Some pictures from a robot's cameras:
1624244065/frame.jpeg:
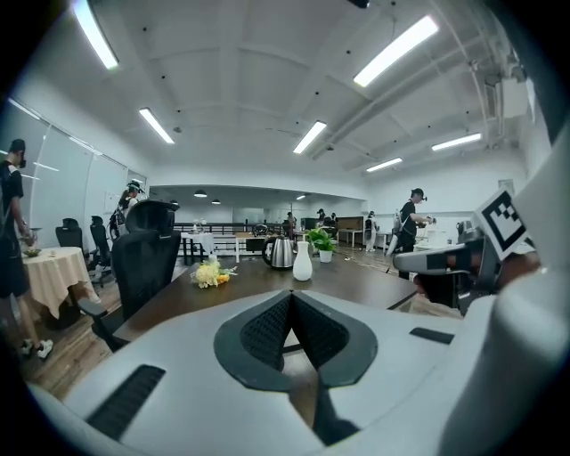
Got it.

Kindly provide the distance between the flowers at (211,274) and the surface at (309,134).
2.74 m
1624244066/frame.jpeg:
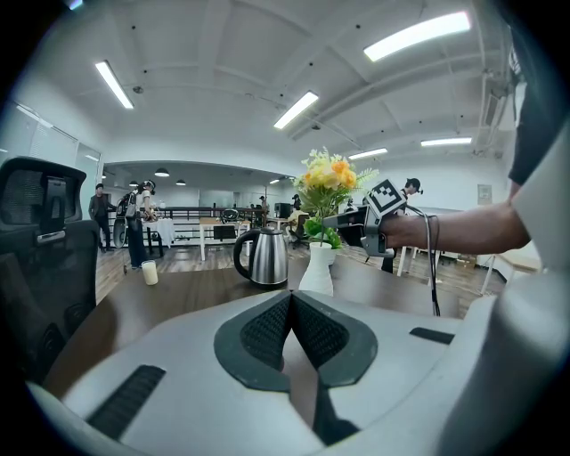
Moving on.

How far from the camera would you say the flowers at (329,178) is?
0.29 m
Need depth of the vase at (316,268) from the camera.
0.34 m
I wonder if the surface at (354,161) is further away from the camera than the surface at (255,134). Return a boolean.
true
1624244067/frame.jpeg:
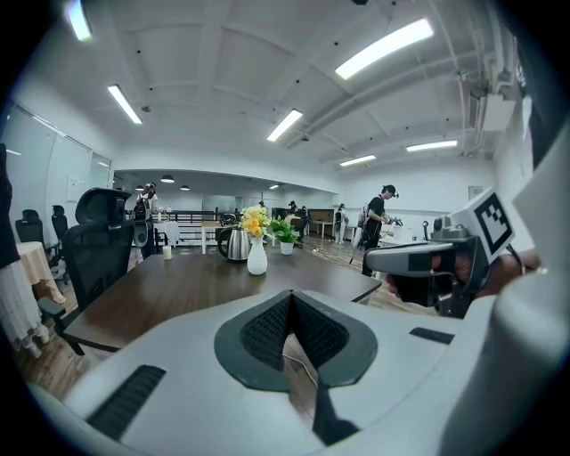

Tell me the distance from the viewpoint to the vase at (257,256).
0.63 m
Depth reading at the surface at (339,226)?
5.21 m
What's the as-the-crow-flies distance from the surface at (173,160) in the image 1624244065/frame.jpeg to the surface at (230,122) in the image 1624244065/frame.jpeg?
2.05 m
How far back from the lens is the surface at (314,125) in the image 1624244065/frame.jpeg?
1.99 m
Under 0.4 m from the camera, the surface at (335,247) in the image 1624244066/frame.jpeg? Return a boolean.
false
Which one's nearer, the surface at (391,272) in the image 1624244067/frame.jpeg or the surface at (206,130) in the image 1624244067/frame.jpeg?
the surface at (391,272) in the image 1624244067/frame.jpeg
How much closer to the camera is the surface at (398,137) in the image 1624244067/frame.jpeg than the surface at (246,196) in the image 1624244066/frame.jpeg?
2.70 m
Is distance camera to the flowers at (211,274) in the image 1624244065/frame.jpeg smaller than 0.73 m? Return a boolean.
true
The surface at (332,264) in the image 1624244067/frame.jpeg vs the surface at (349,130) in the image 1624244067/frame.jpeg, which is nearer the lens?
the surface at (332,264) in the image 1624244067/frame.jpeg
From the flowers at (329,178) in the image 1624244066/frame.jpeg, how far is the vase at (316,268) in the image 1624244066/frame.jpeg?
0.22 m
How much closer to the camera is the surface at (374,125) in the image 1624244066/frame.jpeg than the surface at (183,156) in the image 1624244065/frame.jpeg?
0.51 m
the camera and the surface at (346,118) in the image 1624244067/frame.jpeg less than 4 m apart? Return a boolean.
true
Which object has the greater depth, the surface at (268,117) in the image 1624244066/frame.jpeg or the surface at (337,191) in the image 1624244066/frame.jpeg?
the surface at (268,117) in the image 1624244066/frame.jpeg
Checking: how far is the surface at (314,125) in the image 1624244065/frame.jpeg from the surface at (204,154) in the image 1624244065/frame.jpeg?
3.21 m
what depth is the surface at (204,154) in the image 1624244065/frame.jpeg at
3.30 m
